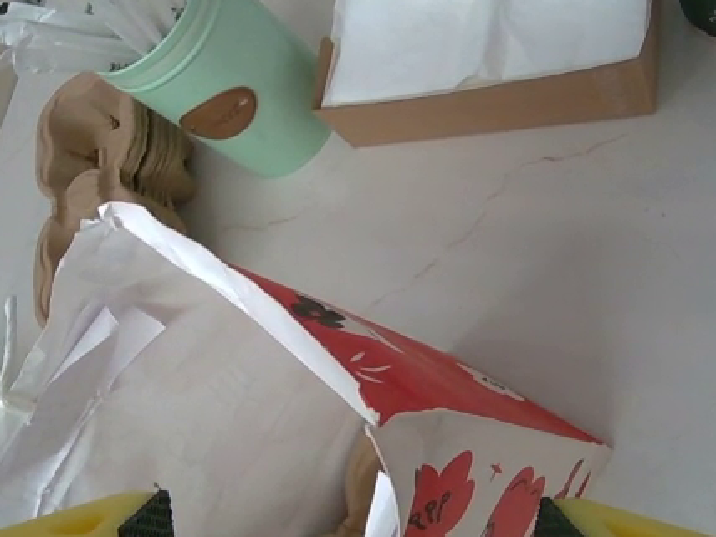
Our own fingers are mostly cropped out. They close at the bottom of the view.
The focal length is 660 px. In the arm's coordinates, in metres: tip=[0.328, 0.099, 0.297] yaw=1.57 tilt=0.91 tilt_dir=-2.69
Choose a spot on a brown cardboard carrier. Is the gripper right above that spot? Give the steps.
Brown cardboard carrier: pixel (618, 89)
Going straight down, the gripper lands at: (632, 515)
Error right in the image ≈ 0.025 m, ignoring height (the point only appears left of the landing spot because of the viewpoint)
Error up in the image ≈ 0.221 m
Image right, in the arm's axes = (cos(yaw), sin(yaw)) = (cos(1.57), sin(1.57)) = (0.001, 1.000)
Image up, in the arm's axes = (-sin(yaw), cos(yaw)) = (-1.000, 0.001)
Move = error right * image right + error up * image up = 0.025 * (0.001, 1.000) + 0.221 * (-1.000, 0.001) = (-0.221, 0.025) m
Goal = tip + move = (0.328, 0.099) + (-0.221, 0.025) = (0.107, 0.124) m
Length of the move = sqrt((-0.221)^2 + 0.025^2) = 0.222 m
Lined up (within 0.02 m)? 0.222 >= 0.02, so no
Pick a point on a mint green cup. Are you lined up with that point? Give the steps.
Mint green cup: pixel (231, 72)
Going straight down, the gripper lands at: (632, 515)
Error right in the image ≈ -0.190 m
Error up in the image ≈ 0.264 m
Image right, in the arm's axes = (cos(yaw), sin(yaw)) = (cos(1.57), sin(1.57)) = (0.001, 1.000)
Image up, in the arm's axes = (-sin(yaw), cos(yaw)) = (-1.000, 0.001)
Move = error right * image right + error up * image up = -0.190 * (0.001, 1.000) + 0.264 * (-1.000, 0.001) = (-0.264, -0.190) m
Goal = tip + move = (0.328, 0.099) + (-0.264, -0.190) = (0.064, -0.091) m
Length of the move = sqrt((-0.264)^2 + (-0.190)^2) = 0.325 m
Lined up (within 0.02 m)? 0.325 >= 0.02, so no
